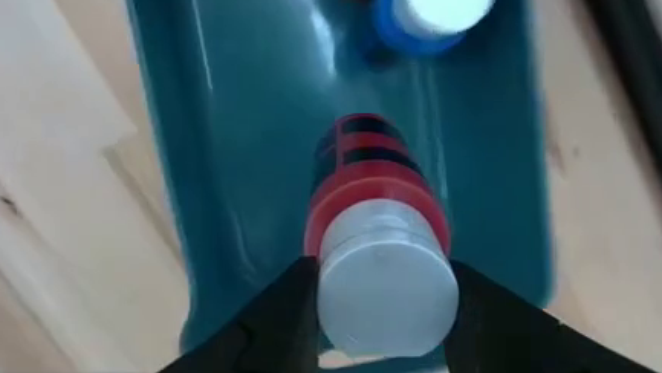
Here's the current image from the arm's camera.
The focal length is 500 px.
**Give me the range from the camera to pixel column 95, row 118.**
Looks like 241 mm.

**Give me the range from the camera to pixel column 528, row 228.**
Looks like 196 mm.

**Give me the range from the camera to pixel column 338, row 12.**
Looks like 241 mm.

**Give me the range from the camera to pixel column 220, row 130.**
Looks like 244 mm.

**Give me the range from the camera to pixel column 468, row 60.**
Looks like 221 mm.

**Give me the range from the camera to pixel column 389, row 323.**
Looks like 93 mm.

